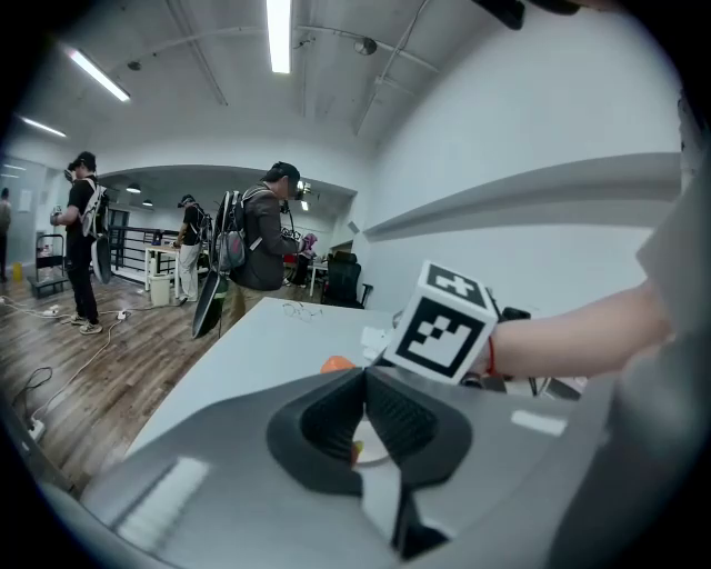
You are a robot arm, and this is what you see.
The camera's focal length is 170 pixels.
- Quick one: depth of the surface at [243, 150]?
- 1.83m
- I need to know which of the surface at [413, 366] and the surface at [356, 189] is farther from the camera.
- the surface at [356, 189]
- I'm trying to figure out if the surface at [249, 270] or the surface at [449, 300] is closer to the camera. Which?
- the surface at [449, 300]
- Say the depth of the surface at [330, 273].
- 2.25m
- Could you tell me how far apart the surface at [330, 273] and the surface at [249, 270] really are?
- 1.42m
